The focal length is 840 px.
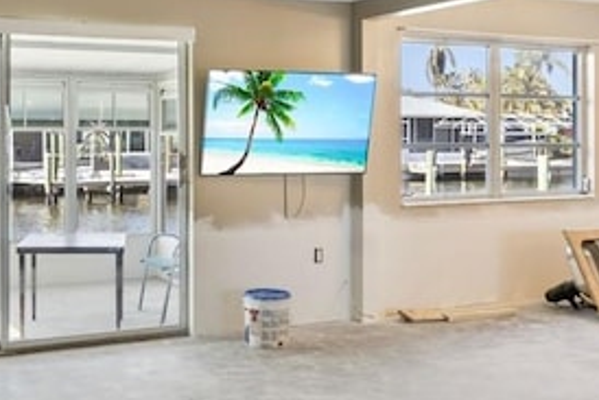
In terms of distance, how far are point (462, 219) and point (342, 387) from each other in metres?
2.46

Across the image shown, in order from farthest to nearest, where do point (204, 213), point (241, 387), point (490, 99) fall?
1. point (490, 99)
2. point (204, 213)
3. point (241, 387)

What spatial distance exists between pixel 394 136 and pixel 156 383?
108 inches

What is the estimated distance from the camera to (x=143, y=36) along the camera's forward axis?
5273 mm

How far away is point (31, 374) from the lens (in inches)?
184

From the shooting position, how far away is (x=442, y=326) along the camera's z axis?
20.0ft

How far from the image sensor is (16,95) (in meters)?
5.18

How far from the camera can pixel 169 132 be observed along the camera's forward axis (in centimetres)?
583

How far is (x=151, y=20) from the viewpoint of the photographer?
210 inches

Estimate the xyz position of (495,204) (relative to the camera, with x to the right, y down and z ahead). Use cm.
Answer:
(151, 2, 681)

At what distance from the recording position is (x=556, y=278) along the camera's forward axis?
7133 mm

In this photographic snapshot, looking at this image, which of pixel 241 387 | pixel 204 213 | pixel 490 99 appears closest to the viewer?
pixel 241 387

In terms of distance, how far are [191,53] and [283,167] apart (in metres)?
0.99

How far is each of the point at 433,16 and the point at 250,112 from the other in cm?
172

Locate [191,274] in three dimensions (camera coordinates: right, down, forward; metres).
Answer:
(-0.74, 0.50, 5.66)

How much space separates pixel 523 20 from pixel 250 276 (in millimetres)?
3057

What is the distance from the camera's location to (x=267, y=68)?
578cm

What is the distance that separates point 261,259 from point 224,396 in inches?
64.9

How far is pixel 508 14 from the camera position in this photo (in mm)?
6773

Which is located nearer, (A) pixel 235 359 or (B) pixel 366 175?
(A) pixel 235 359

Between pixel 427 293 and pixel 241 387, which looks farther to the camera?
pixel 427 293

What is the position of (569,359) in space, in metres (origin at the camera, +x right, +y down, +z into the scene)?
(1.59, 0.94, 5.27)
